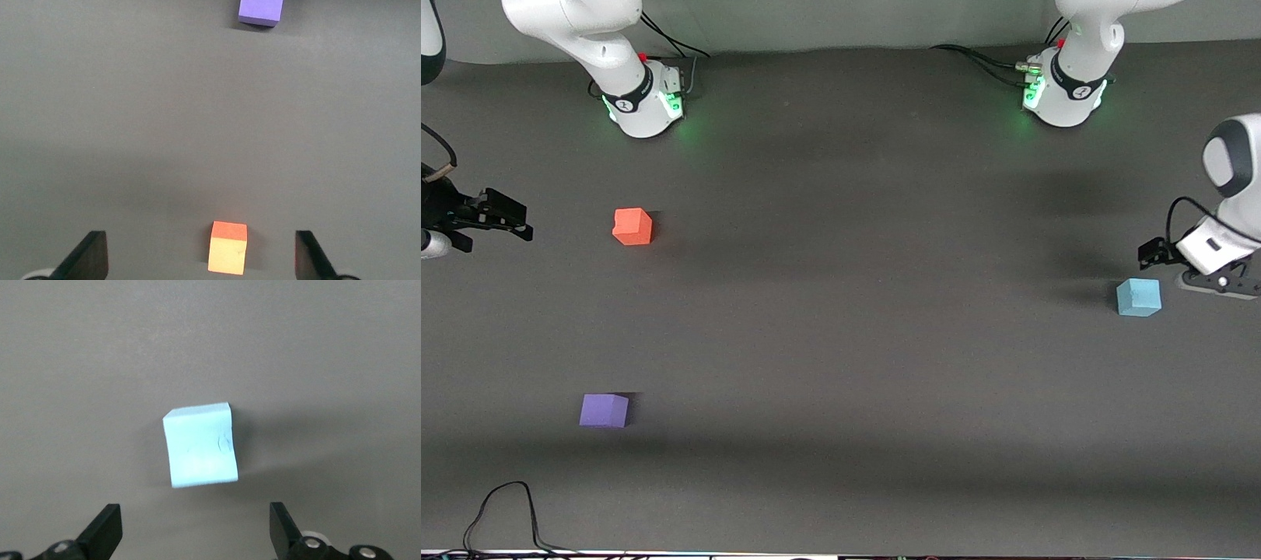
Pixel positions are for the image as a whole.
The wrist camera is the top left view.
Prompt: How broad is the orange block @ column 228, row 247? Measure in centimeters. No need to be exact.
Response: 6

Prompt: From the camera, how far is the orange block @ column 228, row 247? Measure in centimeters. No need to be exact.
Response: 53

